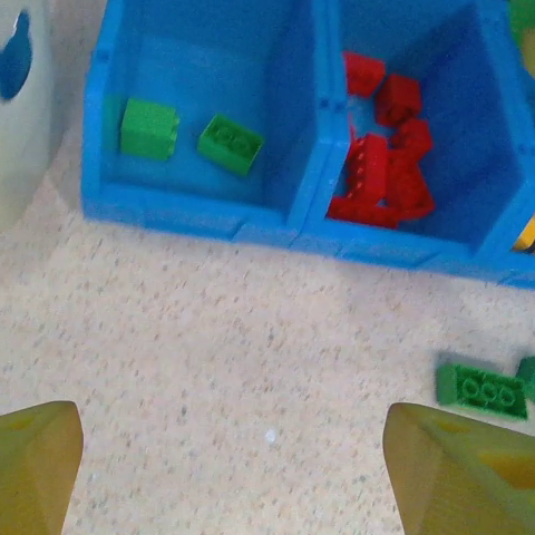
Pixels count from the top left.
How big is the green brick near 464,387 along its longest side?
Probably 3 inches.
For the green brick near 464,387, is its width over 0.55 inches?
Yes.
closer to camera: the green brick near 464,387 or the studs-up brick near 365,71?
The closer one is the green brick.
